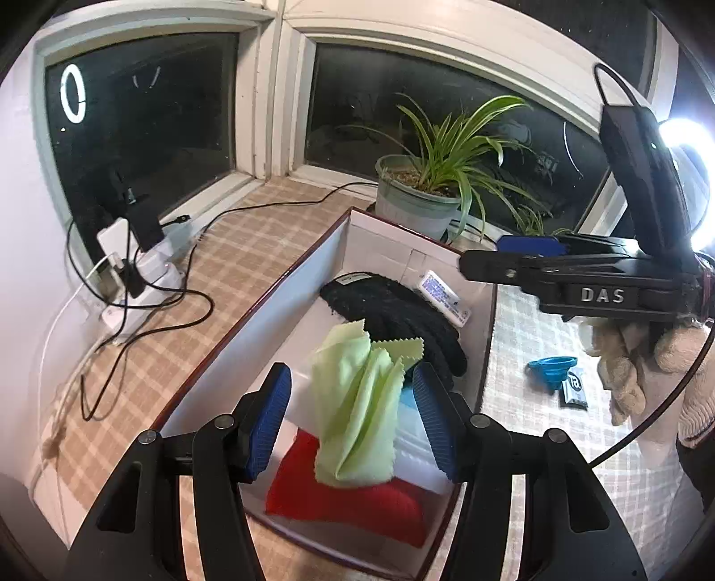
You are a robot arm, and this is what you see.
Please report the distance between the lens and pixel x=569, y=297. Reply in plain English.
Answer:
Pixel x=569, y=297 sits 9.2 cm from the camera.
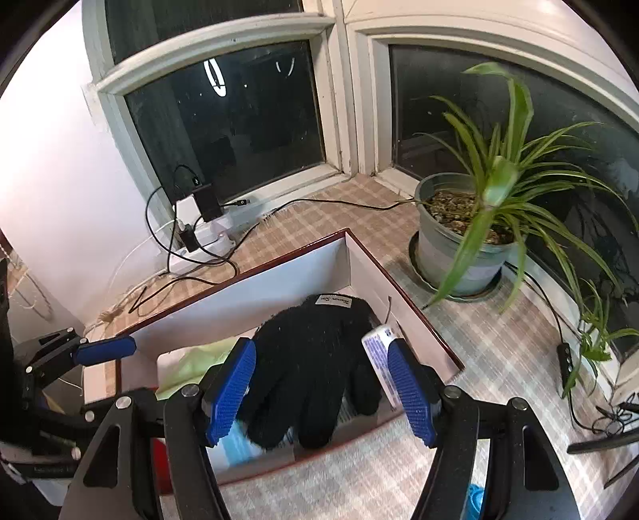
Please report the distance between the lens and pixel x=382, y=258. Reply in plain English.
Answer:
Pixel x=382, y=258 sits 36.6 cm from the camera.
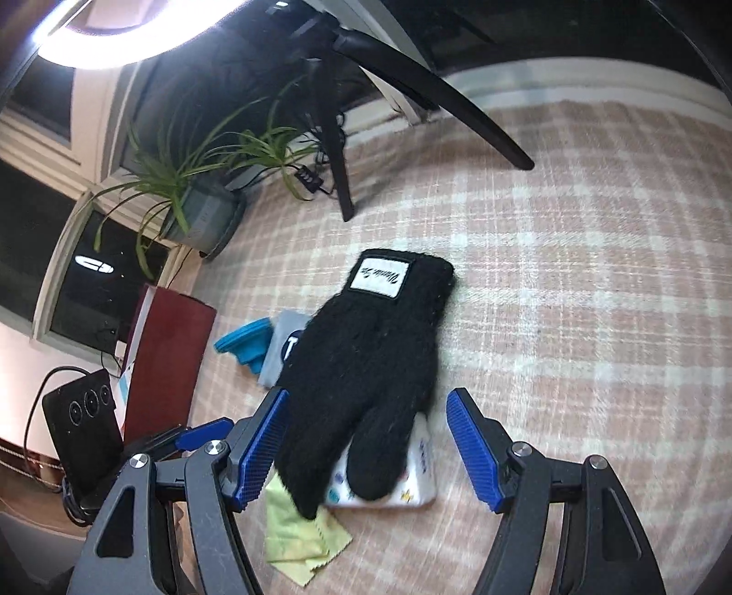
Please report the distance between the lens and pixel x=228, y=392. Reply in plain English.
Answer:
Pixel x=228, y=392 sits 29.3 cm from the camera.
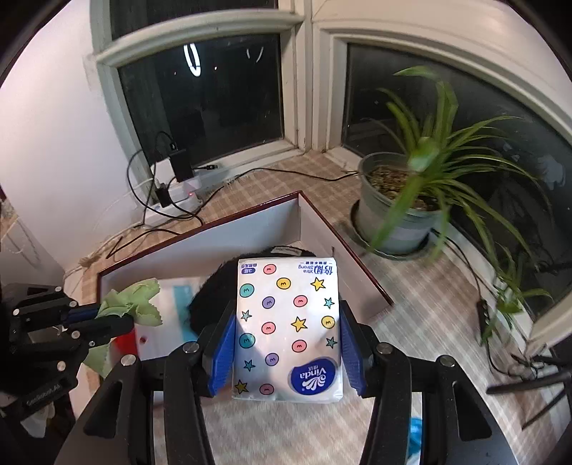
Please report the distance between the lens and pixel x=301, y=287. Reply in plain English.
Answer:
Pixel x=301, y=287 sits 11.1 cm from the camera.
